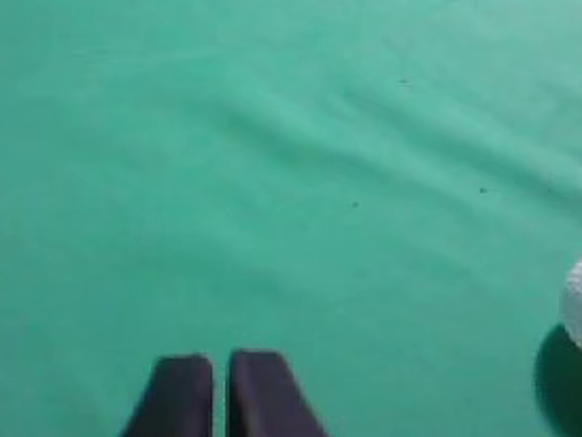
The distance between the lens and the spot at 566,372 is 382 mm.
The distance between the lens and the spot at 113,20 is 464 mm.
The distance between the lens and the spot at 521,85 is 467 mm.
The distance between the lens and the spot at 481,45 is 480 mm.
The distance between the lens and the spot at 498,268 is 405 mm.
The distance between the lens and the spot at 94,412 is 350 mm.
